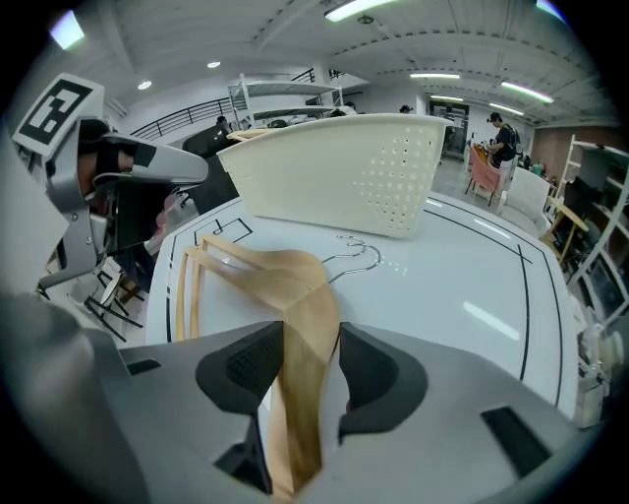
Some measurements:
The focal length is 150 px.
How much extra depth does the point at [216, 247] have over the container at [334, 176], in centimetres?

Around 6.7 centimetres, I think.

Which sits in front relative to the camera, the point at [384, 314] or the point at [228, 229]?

The point at [384, 314] is closer.

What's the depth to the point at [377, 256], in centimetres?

It's 17.5 centimetres away.

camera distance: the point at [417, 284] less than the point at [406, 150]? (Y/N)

N

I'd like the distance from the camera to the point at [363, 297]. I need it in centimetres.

It's about 14.1 centimetres away.

